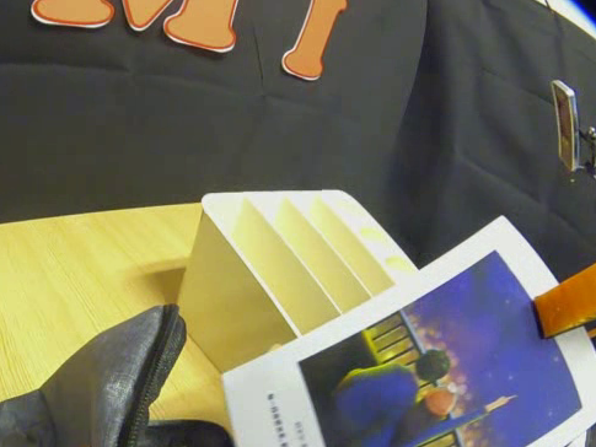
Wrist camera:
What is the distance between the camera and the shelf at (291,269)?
0.483 m.
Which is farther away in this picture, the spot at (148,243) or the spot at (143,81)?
The spot at (148,243).
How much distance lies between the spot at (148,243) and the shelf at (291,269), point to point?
0.325 m.
